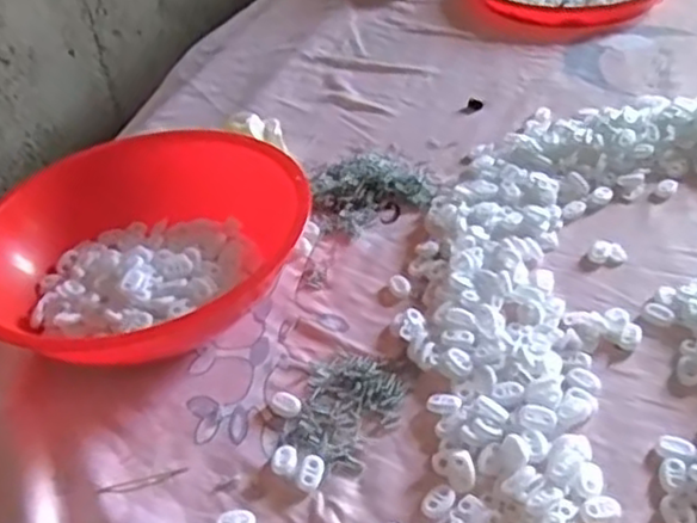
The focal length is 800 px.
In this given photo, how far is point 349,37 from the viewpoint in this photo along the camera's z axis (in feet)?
3.106

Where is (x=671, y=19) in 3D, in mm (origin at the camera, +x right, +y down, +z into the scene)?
(368, -276, 901)

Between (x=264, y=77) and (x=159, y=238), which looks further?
(x=264, y=77)

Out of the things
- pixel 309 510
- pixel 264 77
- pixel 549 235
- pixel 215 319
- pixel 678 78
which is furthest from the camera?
pixel 264 77

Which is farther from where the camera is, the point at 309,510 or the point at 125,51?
the point at 125,51

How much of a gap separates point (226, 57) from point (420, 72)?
24.3 cm

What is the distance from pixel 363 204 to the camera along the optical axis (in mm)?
686

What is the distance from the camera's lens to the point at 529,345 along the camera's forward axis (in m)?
0.527

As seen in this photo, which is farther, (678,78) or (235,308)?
(678,78)

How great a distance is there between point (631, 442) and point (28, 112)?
810 mm

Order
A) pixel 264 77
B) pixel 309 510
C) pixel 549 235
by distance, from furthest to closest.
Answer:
pixel 264 77 → pixel 549 235 → pixel 309 510

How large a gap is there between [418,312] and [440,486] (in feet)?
0.468

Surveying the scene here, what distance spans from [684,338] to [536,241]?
0.446 feet

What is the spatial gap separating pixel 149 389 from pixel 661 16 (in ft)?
2.349

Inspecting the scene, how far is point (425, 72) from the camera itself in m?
0.868

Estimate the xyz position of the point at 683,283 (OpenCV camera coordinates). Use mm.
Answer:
(240, 16, 567)

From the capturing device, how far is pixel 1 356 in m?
0.582

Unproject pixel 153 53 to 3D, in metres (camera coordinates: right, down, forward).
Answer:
(-0.293, -0.313, 1.200)

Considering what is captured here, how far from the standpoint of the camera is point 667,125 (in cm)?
68.9

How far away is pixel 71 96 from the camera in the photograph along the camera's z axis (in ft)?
3.406

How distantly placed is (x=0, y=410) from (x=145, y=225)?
0.620 feet

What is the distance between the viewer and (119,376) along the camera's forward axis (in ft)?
1.819

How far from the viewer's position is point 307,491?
0.472 meters
